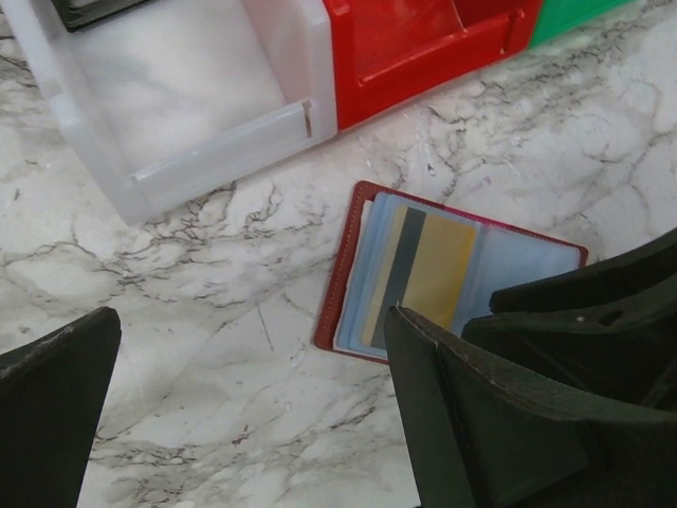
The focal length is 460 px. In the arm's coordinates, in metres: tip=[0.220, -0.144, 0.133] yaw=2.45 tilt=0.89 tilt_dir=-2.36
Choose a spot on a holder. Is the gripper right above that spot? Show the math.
Holder: at (458, 275)
Going straight down, the gripper lands at: (236, 293)
Error right in the image ≈ 0.137 m
Error up in the image ≈ 0.010 m
Image right, in the arm's axes = (cos(yaw), sin(yaw)) = (cos(2.45), sin(2.45)) = (-0.770, 0.638)
Image up, in the arm's axes = (-sin(yaw), cos(yaw)) = (-0.638, -0.770)
Move = error right × image right + error up × image up = 0.137 × (-0.770, 0.638) + 0.010 × (-0.638, -0.770) = (-0.112, 0.080) m
Target = tip + move = (0.220, -0.144) + (-0.112, 0.080) = (0.108, -0.064) m
Distance to move = √((-0.112)² + 0.080²) = 0.138 m
Lined up (within 0.02 m)? 0.138 ≥ 0.02, so no
